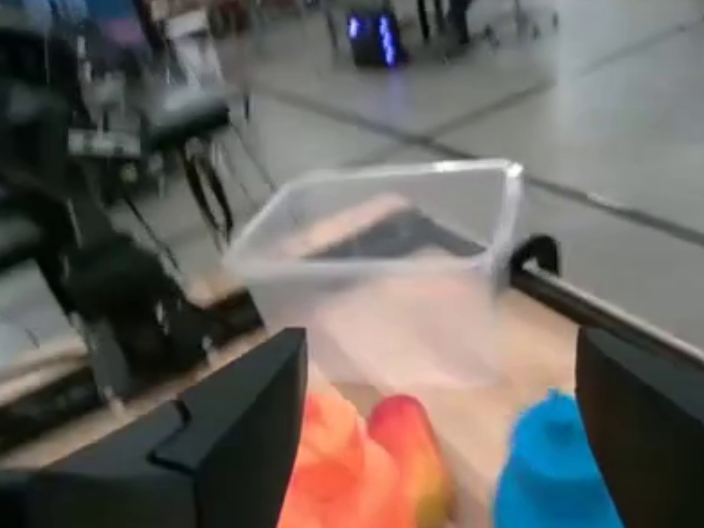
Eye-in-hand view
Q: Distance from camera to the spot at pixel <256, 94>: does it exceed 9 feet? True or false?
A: true
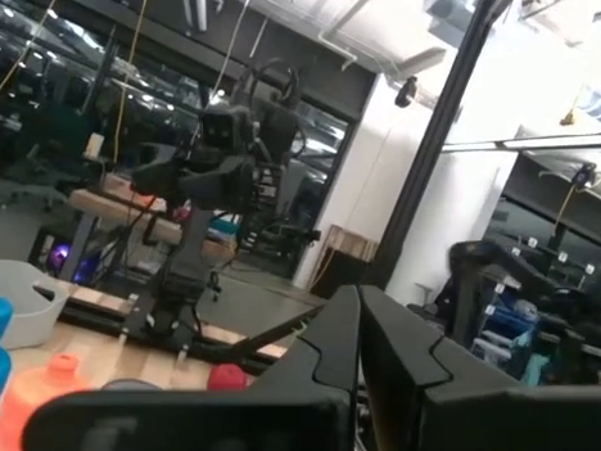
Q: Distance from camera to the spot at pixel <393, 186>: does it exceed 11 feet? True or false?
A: true
